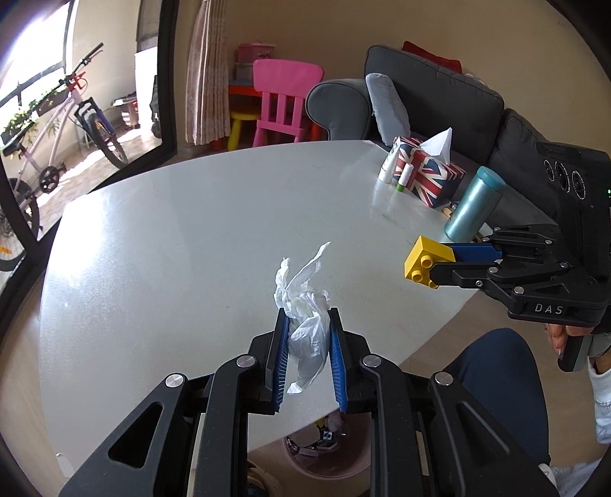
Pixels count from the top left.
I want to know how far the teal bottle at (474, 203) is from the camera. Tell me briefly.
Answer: It's 339mm away.
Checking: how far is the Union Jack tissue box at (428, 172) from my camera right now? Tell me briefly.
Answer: Depth: 441mm.
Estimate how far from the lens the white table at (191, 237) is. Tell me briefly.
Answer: Its depth is about 309mm.
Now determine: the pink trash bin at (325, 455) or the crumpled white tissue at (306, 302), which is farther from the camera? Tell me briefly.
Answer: Probably the pink trash bin.
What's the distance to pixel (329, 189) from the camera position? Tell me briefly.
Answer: 441mm or so.
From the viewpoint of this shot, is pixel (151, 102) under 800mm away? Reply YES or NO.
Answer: NO
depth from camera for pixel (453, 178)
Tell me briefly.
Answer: Pixel (453, 178) sits about 419mm away.
